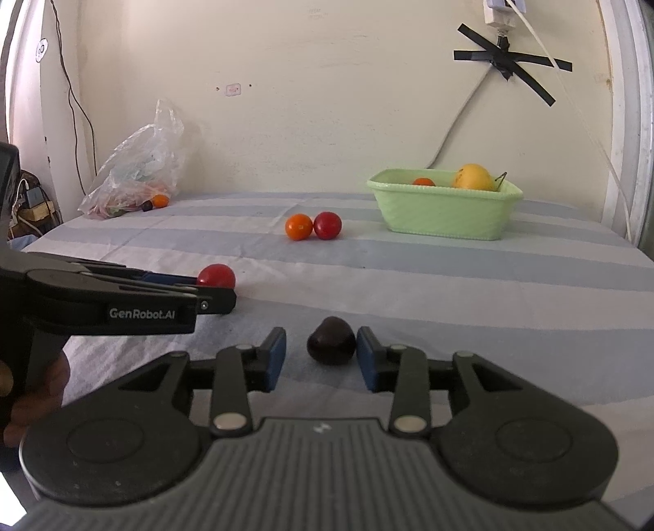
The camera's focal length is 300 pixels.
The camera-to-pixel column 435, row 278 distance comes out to 23 cm.
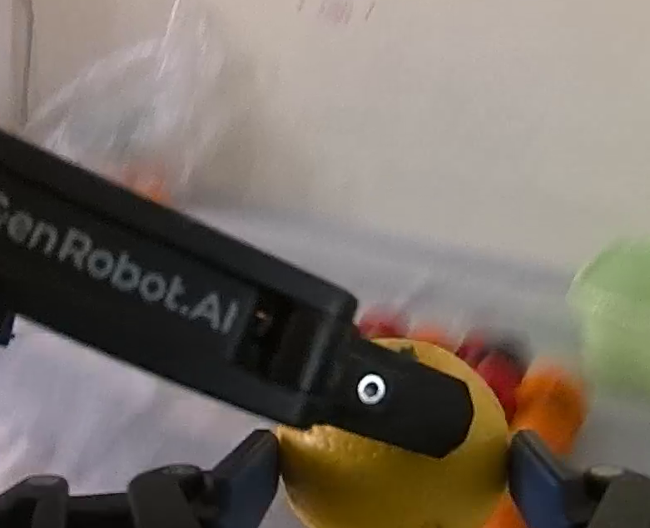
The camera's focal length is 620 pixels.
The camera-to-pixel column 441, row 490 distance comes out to 11 cm.
